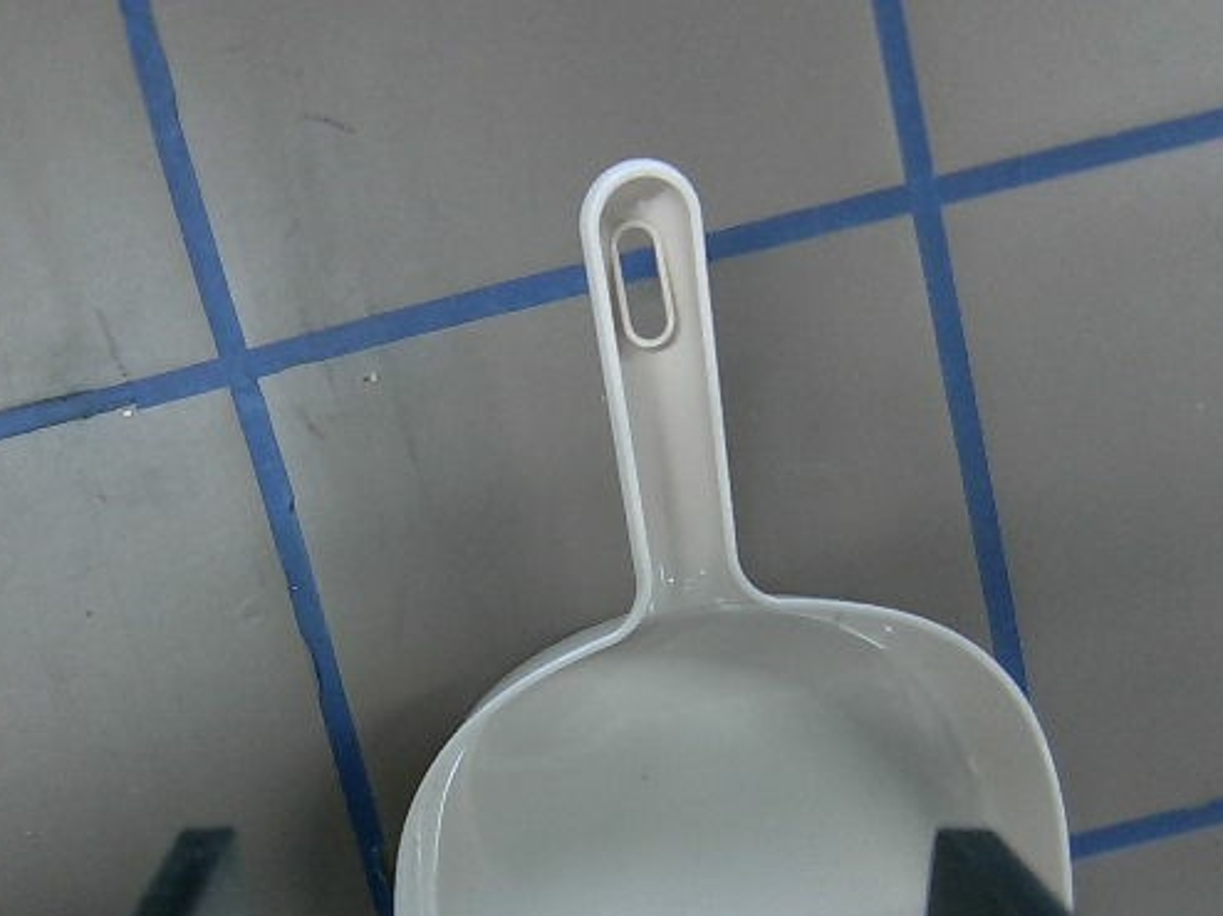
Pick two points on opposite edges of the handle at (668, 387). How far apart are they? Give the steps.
Actual size ≈ 15.2 cm
Opposite edges: (638, 162), (697, 604)
Apparent size = √((697 - 638)² + (604 - 162)²) = 446 px
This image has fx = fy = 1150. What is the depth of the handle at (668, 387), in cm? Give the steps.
Distance = focal length × actual size / apparent size = 1150 × 15.2 / 446 = 39.2 cm
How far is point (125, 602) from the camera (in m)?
0.40
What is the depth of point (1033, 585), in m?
0.41
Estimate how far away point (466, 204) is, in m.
0.39
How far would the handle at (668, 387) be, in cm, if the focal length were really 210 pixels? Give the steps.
Distance = focal length × actual size / apparent size = 210 × 15.2 / 446 = 7.2 cm
